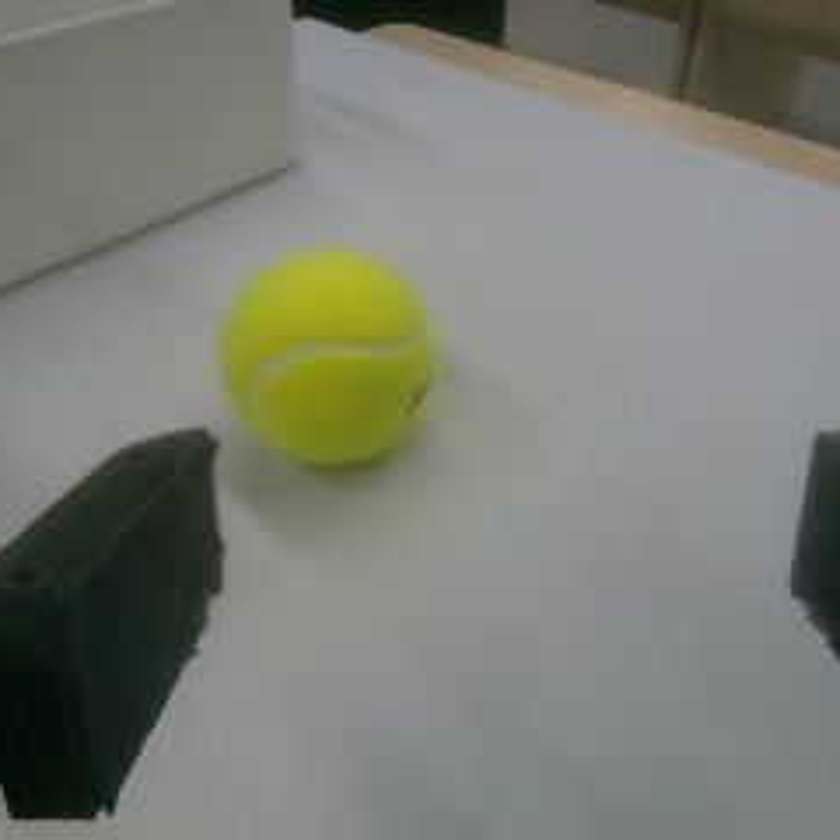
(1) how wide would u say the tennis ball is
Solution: Somewhere near 6.4 cm.
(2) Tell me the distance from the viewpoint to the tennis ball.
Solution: Maybe 21.3 cm.
